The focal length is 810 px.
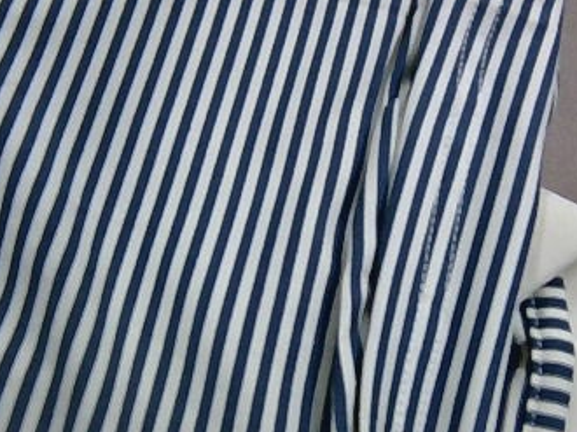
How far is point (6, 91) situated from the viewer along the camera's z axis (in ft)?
0.692

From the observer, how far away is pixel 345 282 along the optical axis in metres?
0.205

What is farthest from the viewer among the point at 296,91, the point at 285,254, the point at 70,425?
the point at 296,91

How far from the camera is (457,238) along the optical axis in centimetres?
20.8

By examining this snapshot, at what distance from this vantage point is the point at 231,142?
21.9cm

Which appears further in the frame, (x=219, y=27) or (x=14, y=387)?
(x=219, y=27)

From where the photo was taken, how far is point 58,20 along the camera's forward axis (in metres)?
0.224

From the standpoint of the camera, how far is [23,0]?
0.735 ft

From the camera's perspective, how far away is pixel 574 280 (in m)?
0.219

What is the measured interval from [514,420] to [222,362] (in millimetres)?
76

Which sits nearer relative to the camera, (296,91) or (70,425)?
(70,425)

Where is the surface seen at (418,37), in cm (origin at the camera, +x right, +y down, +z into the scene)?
(3.7, -5.0, 23.6)

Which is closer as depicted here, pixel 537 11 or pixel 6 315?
pixel 6 315

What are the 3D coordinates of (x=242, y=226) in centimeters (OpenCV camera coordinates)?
(-1.2, 0.3, 21.0)

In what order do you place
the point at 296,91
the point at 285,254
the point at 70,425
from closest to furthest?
the point at 70,425 → the point at 285,254 → the point at 296,91

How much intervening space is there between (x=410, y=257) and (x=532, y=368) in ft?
0.142

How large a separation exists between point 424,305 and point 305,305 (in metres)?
0.030

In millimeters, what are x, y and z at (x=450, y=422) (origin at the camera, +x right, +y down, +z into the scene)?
(39, 50, 194)

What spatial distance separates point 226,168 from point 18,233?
55 millimetres

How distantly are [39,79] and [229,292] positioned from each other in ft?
0.250

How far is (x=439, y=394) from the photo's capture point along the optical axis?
195 mm

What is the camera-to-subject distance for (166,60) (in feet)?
0.741
